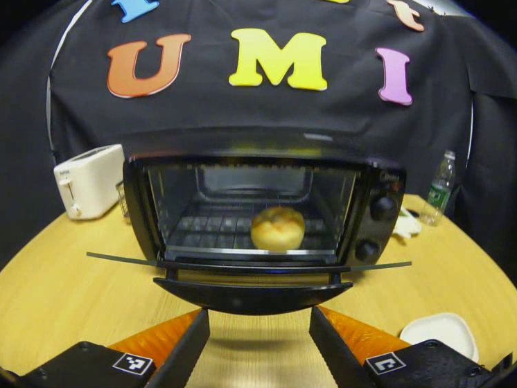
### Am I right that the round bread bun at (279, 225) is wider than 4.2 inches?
No

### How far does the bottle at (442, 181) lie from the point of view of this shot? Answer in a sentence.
Along the camera's viewing axis, the bottle at (442, 181) is 14.6 inches out.

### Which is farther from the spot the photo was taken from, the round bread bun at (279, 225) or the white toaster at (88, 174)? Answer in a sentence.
Of the round bread bun at (279, 225) and the white toaster at (88, 174), the camera is farther from the white toaster.

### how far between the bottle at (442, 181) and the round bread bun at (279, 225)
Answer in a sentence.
The distance from the bottle at (442, 181) to the round bread bun at (279, 225) is 16.3 inches.

